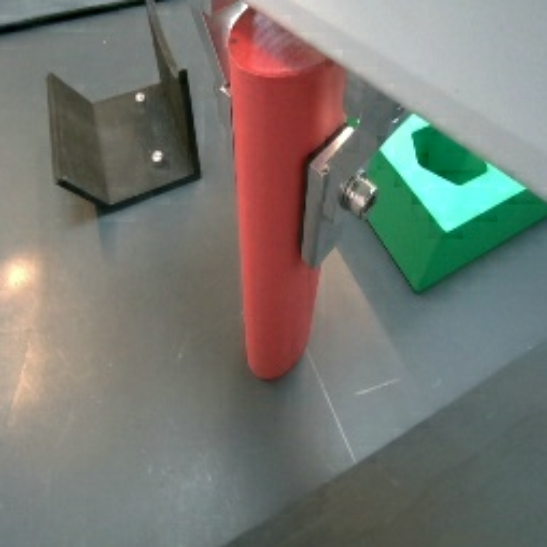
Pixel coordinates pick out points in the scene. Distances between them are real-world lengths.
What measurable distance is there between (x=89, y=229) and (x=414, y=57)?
0.263 metres

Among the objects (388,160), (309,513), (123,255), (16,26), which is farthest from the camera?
(16,26)

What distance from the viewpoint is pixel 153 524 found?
17.2 centimetres

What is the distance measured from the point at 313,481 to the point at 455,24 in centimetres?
17.2

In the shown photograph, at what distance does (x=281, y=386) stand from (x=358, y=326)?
0.205 feet

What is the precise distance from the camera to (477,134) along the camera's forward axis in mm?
66

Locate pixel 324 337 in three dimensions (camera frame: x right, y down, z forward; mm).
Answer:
(34, 32, 225)

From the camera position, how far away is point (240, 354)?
21.8 centimetres

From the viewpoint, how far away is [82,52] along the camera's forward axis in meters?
0.390

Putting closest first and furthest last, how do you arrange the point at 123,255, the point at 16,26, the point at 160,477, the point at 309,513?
the point at 309,513 < the point at 160,477 < the point at 123,255 < the point at 16,26

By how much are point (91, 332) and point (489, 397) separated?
0.248 m

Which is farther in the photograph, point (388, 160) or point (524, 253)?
point (524, 253)

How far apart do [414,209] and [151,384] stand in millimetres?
188

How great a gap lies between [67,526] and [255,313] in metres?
0.128

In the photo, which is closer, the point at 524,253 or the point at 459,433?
the point at 459,433

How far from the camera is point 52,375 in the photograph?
0.208m

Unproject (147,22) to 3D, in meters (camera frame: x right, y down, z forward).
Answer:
(-0.163, -0.243, 0.427)

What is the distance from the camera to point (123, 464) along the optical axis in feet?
0.607

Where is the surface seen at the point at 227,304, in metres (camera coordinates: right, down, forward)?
(-0.032, 0.016, 0.234)

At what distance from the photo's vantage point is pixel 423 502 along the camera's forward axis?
147 mm

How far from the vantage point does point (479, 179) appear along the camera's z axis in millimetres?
224

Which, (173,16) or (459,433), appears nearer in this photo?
(459,433)

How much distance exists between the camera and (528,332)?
0.229 meters
